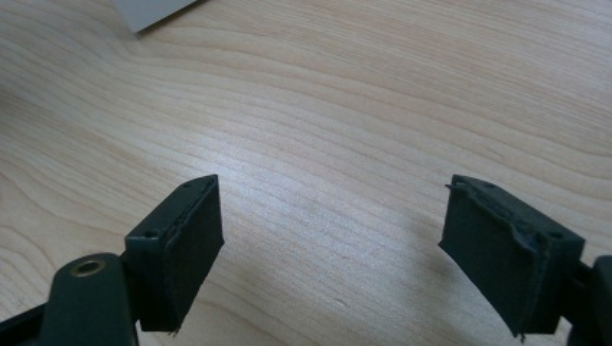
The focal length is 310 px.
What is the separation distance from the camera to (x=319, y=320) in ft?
0.35

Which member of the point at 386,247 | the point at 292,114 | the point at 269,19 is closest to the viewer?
the point at 386,247

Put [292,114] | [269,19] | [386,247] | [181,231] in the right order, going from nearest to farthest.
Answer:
[181,231] → [386,247] → [292,114] → [269,19]

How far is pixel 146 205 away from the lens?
0.427 ft

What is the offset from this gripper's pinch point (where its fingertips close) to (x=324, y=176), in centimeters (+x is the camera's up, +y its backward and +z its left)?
(0.7, -1.6, 0.1)

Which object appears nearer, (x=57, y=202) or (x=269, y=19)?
(x=57, y=202)

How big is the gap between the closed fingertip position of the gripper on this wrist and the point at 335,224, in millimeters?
14

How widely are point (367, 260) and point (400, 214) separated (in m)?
0.02

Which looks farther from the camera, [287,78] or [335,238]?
[287,78]

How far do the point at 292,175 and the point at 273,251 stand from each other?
32 millimetres

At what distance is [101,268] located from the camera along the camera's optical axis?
2.41 inches

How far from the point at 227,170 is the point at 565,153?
13.7 centimetres

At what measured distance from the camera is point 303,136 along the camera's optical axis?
0.14 m

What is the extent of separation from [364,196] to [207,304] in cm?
7.1

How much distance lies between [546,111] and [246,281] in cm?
14.1

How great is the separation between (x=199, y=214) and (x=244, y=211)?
47 mm

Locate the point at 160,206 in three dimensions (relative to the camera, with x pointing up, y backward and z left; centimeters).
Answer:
(-0.8, -7.5, 3.4)

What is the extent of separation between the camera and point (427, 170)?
0.12m

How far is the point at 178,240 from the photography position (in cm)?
6.7

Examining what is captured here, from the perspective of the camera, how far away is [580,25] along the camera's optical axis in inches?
5.83

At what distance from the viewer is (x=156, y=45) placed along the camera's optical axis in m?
0.17

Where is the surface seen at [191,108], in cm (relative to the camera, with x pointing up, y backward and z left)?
(3.1, -14.9, 5.4)

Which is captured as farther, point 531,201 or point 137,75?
point 137,75

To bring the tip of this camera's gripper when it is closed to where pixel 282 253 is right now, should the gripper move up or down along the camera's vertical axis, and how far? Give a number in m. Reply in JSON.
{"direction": "down", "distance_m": 0.021}

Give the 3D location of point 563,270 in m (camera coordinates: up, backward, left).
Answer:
(-0.019, -0.060, -0.050)

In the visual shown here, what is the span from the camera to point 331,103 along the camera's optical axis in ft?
0.47

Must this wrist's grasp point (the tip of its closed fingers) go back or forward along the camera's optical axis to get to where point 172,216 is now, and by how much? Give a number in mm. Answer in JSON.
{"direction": "back", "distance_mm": 43}
